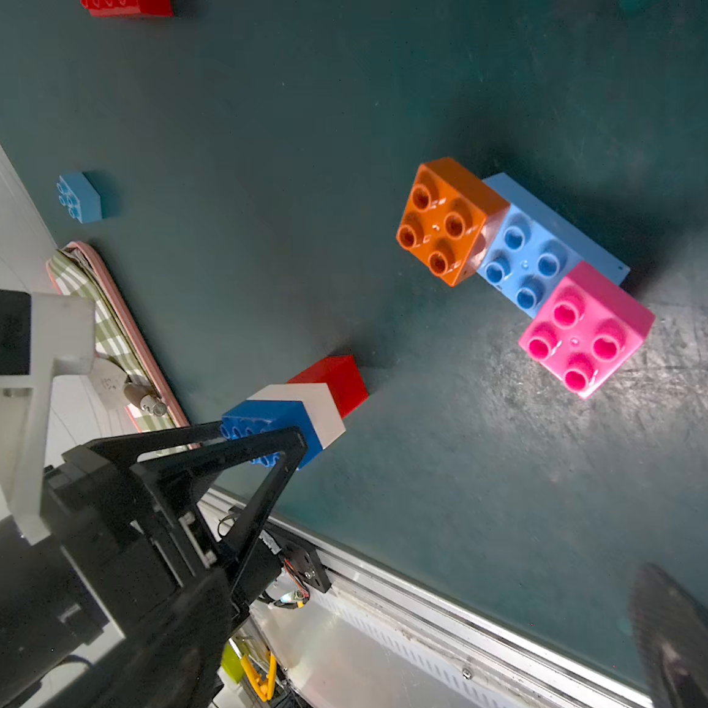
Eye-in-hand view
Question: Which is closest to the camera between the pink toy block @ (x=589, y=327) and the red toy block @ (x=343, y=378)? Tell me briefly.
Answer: It looks like the pink toy block is nearer.

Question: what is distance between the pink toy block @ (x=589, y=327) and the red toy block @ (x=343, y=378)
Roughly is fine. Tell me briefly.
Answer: Just about 176 millimeters.

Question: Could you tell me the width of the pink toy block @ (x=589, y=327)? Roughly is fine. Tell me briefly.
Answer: 31 millimeters

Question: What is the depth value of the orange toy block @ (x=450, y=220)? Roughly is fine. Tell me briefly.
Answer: About 150 millimeters.

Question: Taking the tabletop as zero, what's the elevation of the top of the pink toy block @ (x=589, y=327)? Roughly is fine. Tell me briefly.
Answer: It reaches 44 millimeters.

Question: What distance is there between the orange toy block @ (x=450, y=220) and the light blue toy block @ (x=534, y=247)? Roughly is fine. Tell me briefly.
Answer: It comes to 35 millimeters.

